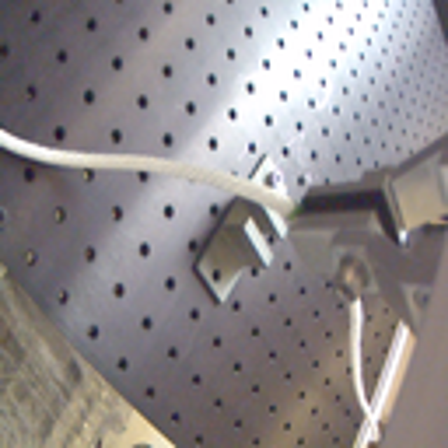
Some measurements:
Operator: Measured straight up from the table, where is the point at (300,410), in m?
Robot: 0.000
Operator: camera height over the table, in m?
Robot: 0.212
